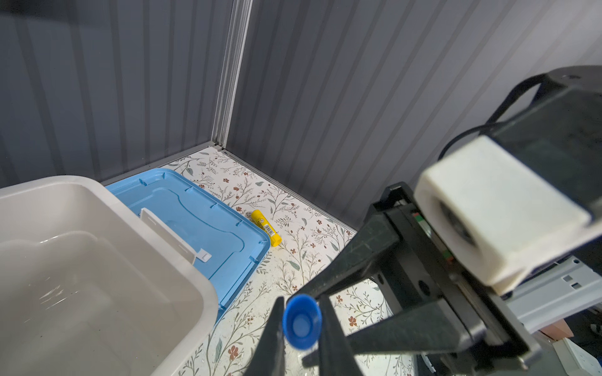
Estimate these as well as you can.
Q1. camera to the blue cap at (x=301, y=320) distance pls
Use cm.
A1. 7.7 centimetres

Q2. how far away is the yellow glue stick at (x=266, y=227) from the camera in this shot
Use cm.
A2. 49.8 centimetres

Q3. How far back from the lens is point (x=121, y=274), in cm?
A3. 26.0 centimetres

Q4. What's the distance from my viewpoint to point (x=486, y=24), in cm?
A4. 42.5 centimetres

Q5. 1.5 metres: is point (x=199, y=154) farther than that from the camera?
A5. No

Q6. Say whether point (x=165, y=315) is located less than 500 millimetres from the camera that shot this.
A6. Yes

